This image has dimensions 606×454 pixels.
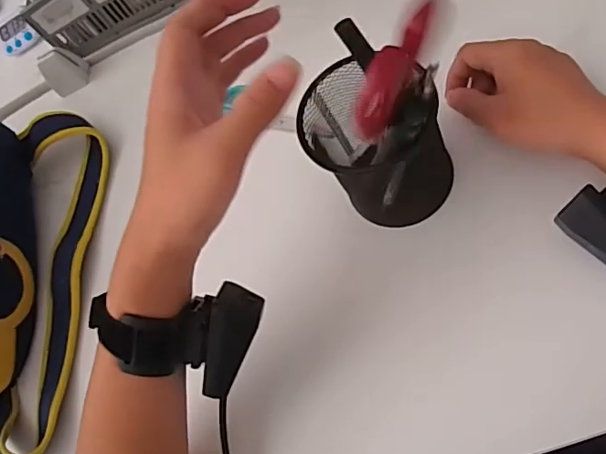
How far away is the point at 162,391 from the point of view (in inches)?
12.42

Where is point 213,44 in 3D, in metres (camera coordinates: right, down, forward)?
(-0.054, -0.104, 0.310)

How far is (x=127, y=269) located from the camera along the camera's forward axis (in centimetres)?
28.6

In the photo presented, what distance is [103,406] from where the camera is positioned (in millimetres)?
306

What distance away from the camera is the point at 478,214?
384mm

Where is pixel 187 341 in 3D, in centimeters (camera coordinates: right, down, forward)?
(-7.0, 6.6, 32.4)

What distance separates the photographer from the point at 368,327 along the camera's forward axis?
381mm

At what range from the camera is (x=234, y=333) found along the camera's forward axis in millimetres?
324

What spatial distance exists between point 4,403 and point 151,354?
29.1cm

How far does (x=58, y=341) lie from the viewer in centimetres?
47.4

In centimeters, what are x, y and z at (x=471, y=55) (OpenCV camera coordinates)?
(11.4, -12.1, 36.8)

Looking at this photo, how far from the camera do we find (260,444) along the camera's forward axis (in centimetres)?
37.9

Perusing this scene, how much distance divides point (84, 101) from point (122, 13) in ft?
0.342

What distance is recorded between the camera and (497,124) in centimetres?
35.9
